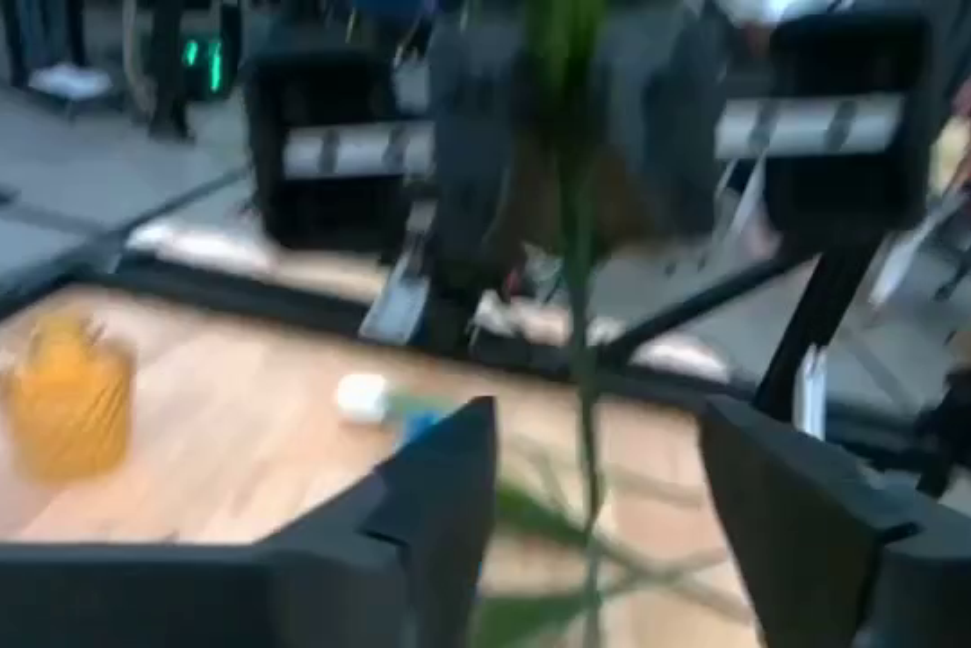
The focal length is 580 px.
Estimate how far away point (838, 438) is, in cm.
63.8
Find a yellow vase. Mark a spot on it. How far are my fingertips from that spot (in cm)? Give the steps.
Where the fingertips would meet: pixel (598, 431), depth ≈ 11.0 cm
Yellow vase: pixel (63, 396), depth ≈ 35.0 cm
Ahead = object depth − fingertip depth = 35.0 − 11.0 = 24.0 cm
Right of the fingertips ≈ -30.2 cm
Down from the fingertips ≈ 2.2 cm
Total distance = √(ahead² + right² + down²) = √(24.0² + (-30.2)² + 2.2²) = 38.6 cm
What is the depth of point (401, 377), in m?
0.561
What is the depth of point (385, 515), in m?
0.063
